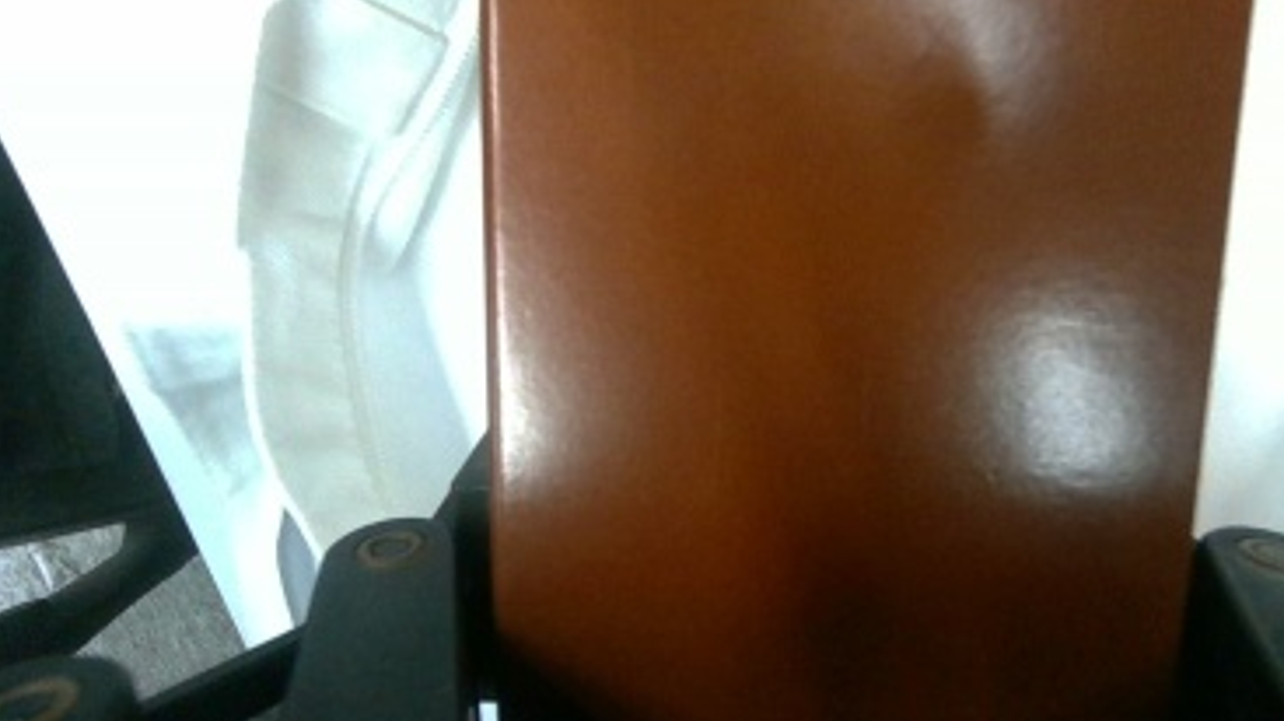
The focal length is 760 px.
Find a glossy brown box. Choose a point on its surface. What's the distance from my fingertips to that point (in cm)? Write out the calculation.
Where the fingertips would meet: pixel (765, 425), depth ≈ 11.2 cm
Glossy brown box: pixel (858, 365), depth ≈ 6.6 cm
Forward = object depth − fingertip depth = 6.6 − 11.2 = -4.6 cm
Right of the fingertips ≈ 0.4 cm
Down from the fingertips ≈ -0.8 cm
Total distance = √(forward² + right² + down²) = √((-4.6)² + 0.4² + (-0.8)²) = 4.7 cm
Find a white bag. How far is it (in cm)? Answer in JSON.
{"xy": [351, 313], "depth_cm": 17.2}
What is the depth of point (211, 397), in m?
0.220
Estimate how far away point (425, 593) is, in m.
0.068
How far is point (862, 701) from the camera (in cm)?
7.0
